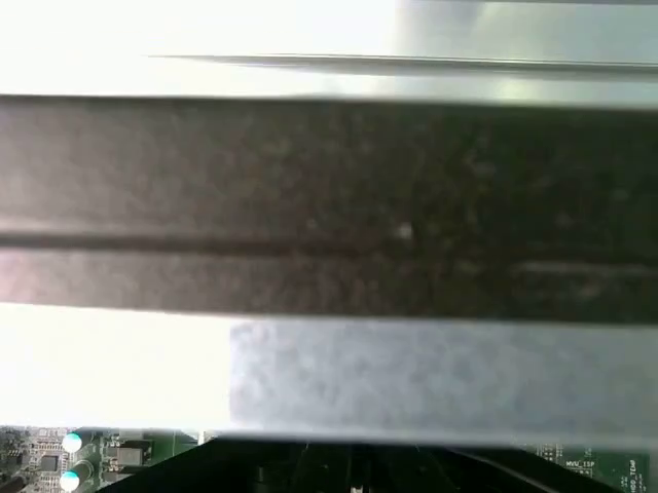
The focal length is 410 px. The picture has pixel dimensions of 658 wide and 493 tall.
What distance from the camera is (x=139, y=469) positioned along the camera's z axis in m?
0.165

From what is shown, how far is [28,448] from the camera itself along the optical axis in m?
0.170

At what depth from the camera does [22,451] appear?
17.0 cm
